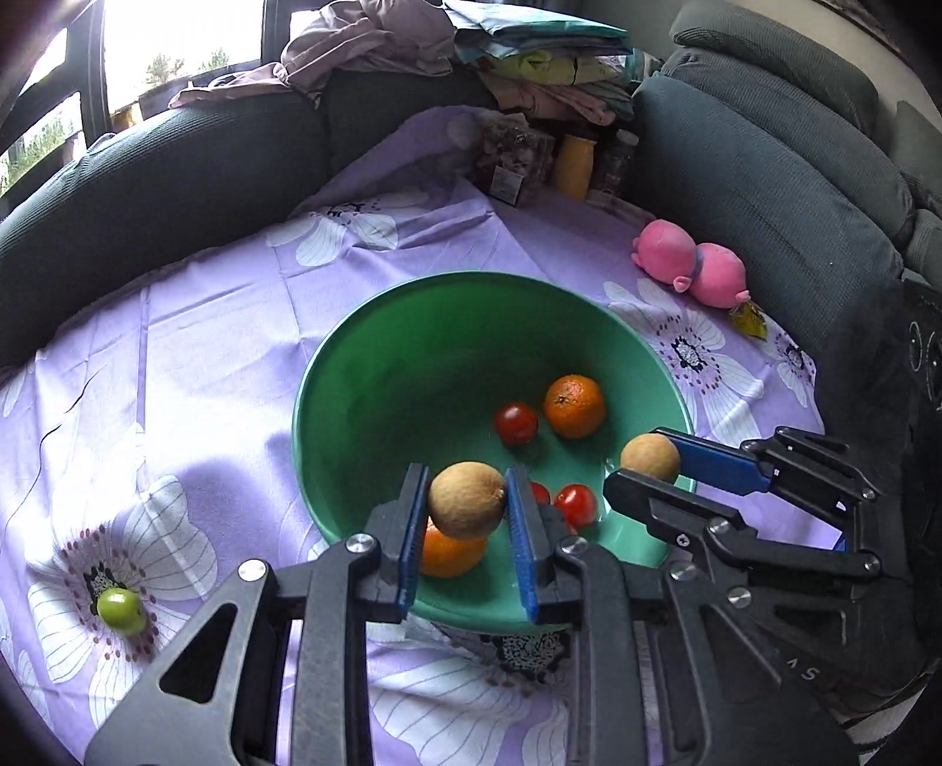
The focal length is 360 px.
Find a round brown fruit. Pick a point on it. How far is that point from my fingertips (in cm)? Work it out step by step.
Where the fingertips would meet: at (471, 479), depth ≈ 13.1 cm
Round brown fruit: at (465, 495), depth ≈ 10.2 cm
Forward = object depth - fingertip depth = 10.2 - 13.1 = -2.9 cm
Right of the fingertips ≈ -0.2 cm
Down from the fingertips ≈ -0.3 cm
Distance = √(forward² + right² + down²) = √((-2.9)² + (-0.2)² + (-0.3)²) = 2.9 cm
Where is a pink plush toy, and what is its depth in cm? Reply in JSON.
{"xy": [707, 270], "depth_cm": 39.1}
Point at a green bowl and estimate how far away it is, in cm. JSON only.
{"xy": [407, 381], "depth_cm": 24.6}
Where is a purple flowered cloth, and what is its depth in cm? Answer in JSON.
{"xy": [188, 349], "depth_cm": 25.1}
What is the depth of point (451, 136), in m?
0.43
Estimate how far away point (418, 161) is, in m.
0.44
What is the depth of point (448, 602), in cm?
16.3
